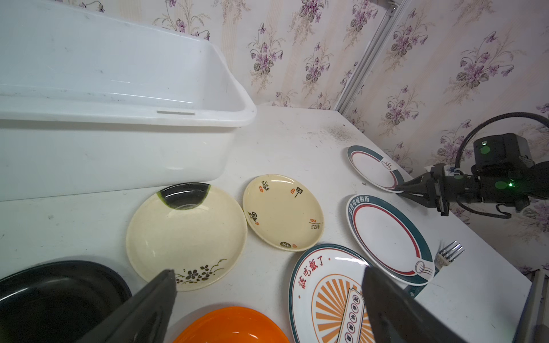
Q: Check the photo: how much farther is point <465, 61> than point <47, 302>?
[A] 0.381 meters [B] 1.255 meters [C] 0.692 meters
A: A
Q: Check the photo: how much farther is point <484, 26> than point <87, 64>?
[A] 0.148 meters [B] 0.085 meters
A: A
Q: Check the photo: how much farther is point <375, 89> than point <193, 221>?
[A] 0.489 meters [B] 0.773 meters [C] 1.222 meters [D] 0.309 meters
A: A
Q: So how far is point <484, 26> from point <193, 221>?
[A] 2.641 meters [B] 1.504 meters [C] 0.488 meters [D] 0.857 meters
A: D
